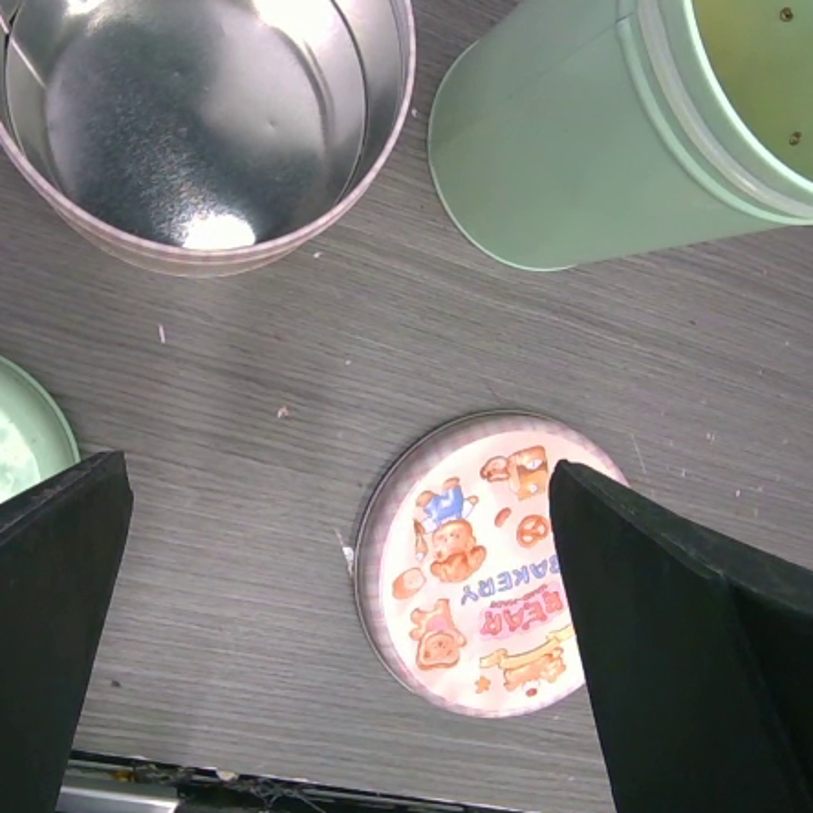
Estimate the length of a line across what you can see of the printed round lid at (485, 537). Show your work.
True size ≈ 12.8 cm
Endpoints: (451, 709), (510, 415)
Size in the image = √((510 − 451)² + (709 − 415)²) = 300 px
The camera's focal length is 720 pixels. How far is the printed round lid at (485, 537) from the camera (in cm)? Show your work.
Distance = focal length × true size ÷ size in the image = 720 × 12.8 ÷ 300 = 30.7 cm
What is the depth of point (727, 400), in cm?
34.6
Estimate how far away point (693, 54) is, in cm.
15.4
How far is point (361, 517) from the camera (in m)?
0.304
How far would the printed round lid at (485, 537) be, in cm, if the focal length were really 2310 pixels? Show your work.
Distance = focal length × true size ÷ size in the image = 2310 × 12.8 ÷ 300 = 98.6 cm
